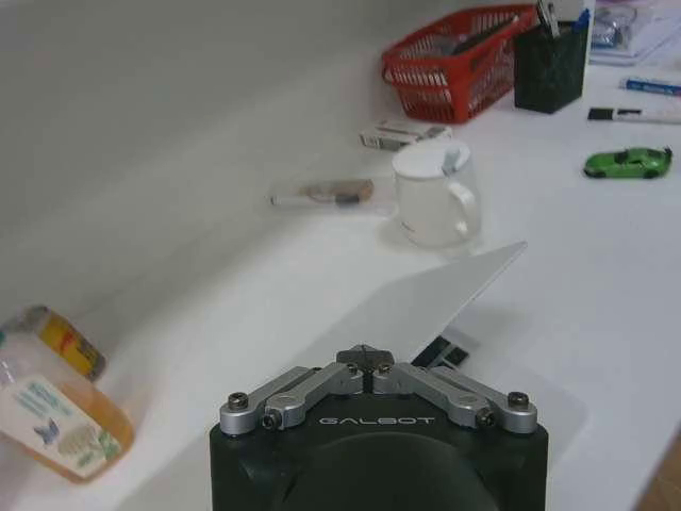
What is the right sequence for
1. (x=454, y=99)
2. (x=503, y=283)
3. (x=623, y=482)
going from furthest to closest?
(x=454, y=99) > (x=503, y=283) > (x=623, y=482)

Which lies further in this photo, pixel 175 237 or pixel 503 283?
pixel 175 237

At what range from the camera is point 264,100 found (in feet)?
2.05

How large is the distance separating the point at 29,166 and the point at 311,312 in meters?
0.36

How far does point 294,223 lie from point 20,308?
35.9 cm

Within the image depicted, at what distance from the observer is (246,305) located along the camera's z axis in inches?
19.45

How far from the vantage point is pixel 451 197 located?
428mm

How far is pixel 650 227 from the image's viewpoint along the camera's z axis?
418 millimetres

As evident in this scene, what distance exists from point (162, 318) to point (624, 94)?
28.99 inches

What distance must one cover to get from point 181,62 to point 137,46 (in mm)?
53

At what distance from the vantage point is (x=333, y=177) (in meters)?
0.67

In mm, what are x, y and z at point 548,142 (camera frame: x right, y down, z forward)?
(290, -167, 584)

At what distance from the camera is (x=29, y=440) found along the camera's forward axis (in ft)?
1.03

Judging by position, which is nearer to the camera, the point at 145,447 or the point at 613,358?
the point at 613,358

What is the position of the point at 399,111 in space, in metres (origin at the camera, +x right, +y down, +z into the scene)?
(0.108, -0.282, 0.784)

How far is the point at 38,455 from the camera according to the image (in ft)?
1.06

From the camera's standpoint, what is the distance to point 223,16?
54.6cm
